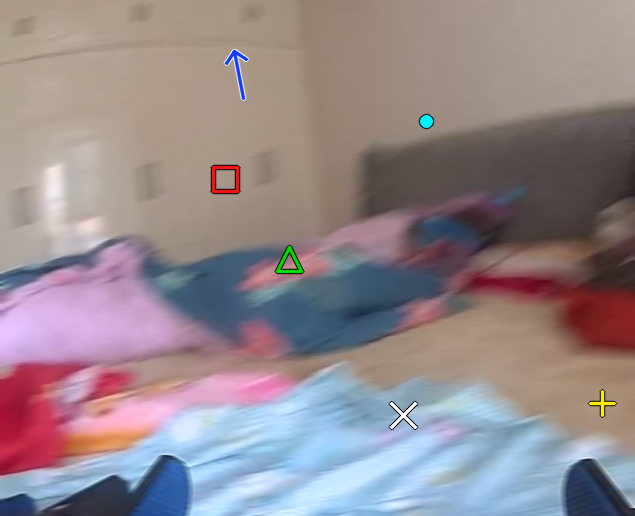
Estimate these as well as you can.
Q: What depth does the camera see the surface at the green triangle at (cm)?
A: 115
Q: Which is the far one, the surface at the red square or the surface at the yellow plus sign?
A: surface at the red square
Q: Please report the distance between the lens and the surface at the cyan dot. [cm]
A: 229
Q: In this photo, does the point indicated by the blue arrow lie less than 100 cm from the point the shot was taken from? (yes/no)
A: no
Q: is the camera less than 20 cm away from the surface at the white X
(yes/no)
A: no
